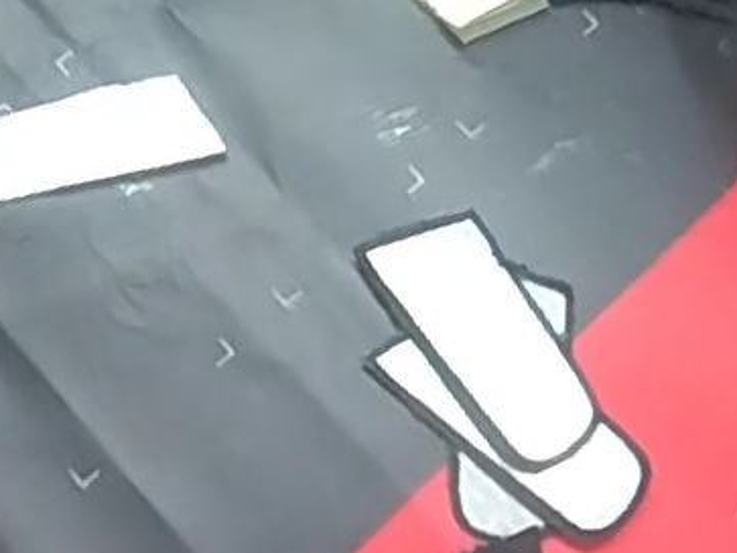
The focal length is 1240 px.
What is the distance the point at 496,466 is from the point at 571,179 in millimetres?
82

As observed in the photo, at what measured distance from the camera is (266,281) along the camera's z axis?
1.116ft

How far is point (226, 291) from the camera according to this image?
34.0cm

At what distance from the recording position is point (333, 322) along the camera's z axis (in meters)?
0.338

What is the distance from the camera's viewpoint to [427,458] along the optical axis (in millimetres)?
329

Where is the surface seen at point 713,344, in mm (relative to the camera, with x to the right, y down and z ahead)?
(91, 18, 337)

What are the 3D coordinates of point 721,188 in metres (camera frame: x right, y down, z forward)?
(0.097, -0.025, 0.348)

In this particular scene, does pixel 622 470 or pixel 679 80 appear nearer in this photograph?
pixel 622 470

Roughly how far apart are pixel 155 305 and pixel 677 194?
14.6cm

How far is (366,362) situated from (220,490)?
51 mm

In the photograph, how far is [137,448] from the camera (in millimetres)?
328

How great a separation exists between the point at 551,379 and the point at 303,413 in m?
0.066

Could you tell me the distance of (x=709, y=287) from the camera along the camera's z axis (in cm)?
34.0

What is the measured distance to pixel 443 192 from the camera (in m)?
0.347

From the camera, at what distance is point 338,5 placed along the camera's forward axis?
0.365 metres

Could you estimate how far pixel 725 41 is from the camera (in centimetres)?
36.0

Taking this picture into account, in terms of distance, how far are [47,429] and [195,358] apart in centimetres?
4.3

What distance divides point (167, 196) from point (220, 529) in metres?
0.092

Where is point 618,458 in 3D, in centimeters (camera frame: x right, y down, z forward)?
(6.3, 4.6, 32.4)
